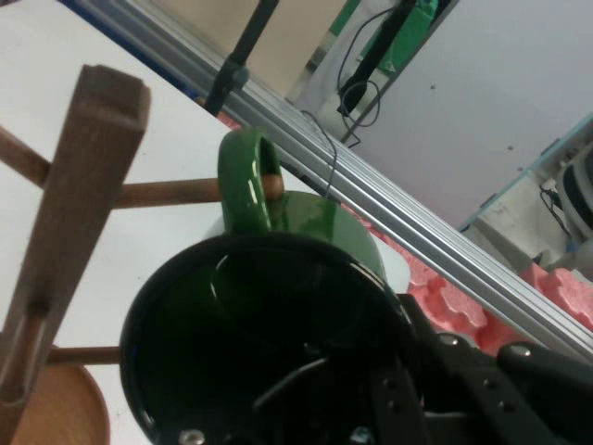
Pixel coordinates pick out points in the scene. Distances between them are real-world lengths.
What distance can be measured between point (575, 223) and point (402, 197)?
1.039 m

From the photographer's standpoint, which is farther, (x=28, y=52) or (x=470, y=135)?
(x=470, y=135)

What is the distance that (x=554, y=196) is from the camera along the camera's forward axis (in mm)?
3100

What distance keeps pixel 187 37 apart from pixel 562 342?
0.854 m

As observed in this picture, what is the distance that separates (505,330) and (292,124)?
624 millimetres

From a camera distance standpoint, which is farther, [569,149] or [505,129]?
[569,149]

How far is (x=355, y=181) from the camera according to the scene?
37.58 inches

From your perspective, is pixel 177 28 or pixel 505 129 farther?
pixel 505 129

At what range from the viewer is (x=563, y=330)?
3.390ft

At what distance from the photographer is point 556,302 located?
1.128 m

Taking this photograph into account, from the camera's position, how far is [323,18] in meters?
0.873

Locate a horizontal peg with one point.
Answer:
(168, 192)

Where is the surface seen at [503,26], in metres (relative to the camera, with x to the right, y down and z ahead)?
(0.352, -0.333, 0.964)

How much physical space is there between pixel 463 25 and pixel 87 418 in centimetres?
86.6

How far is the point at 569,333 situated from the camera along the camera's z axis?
103.5 cm

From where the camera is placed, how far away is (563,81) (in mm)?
988

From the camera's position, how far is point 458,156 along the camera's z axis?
111.8cm

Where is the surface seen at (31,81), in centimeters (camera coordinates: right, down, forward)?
(-29.6, -15.7, 63.0)
